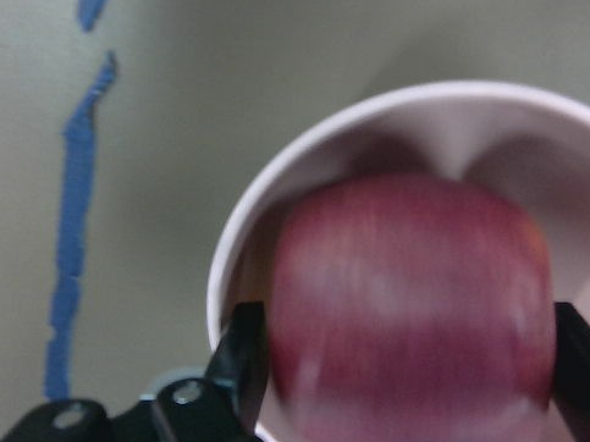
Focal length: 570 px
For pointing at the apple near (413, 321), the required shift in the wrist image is up.
